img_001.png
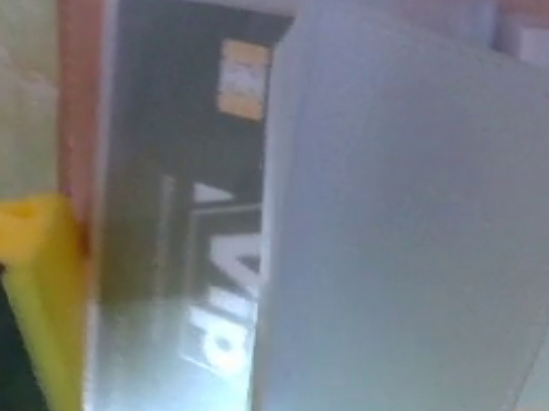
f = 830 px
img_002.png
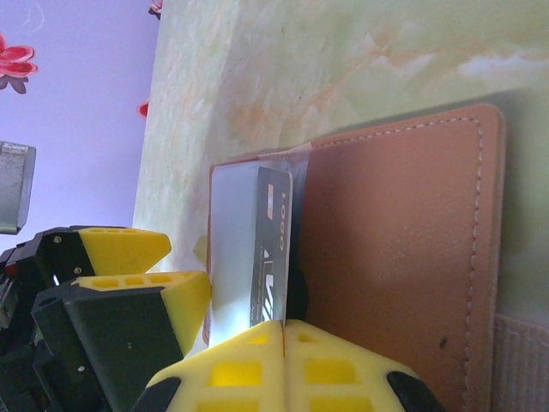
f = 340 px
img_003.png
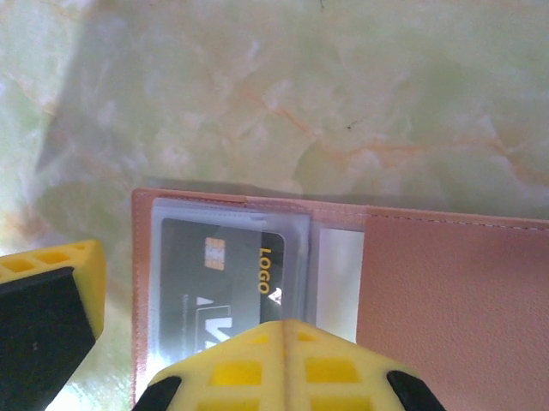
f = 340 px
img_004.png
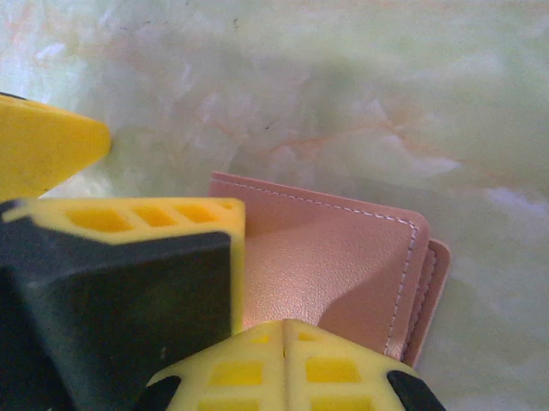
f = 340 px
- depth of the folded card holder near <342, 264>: 3.9 in.
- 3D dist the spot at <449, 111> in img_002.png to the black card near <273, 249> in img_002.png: 2.5 in.
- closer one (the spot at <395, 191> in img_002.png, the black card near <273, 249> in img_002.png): The spot at <395, 191> in img_002.png.
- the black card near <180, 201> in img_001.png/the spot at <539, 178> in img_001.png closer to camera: The spot at <539, 178> in img_001.png.
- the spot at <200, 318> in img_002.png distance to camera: 6.5 in.
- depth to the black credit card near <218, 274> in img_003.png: 5.0 in.
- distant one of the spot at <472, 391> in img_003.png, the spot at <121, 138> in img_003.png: The spot at <121, 138> in img_003.png.
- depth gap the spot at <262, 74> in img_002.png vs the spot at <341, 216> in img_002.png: 3.0 in.
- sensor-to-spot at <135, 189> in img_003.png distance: 6.1 in.
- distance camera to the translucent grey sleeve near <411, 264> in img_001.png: 4.1 in.
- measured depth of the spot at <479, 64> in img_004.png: 3.4 in.
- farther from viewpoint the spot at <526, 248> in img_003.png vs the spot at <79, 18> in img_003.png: The spot at <79, 18> in img_003.png.
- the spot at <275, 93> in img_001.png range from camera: 4.5 in.
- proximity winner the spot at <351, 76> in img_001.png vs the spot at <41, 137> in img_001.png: The spot at <351, 76> in img_001.png.
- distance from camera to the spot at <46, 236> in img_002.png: 8.8 in.
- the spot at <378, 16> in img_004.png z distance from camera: 3.9 in.
